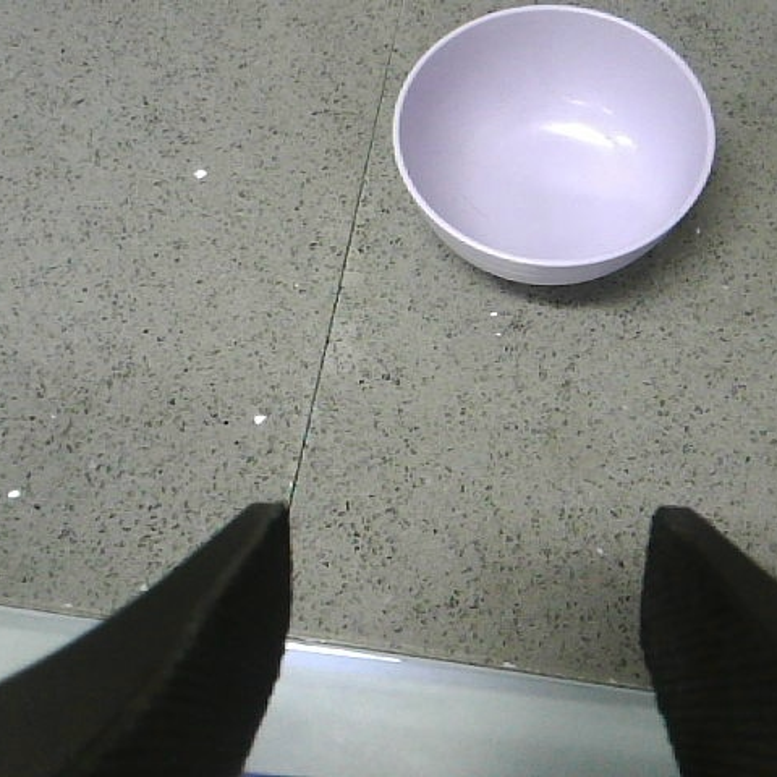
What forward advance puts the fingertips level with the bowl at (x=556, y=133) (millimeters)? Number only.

295

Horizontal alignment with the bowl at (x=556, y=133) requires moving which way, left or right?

right

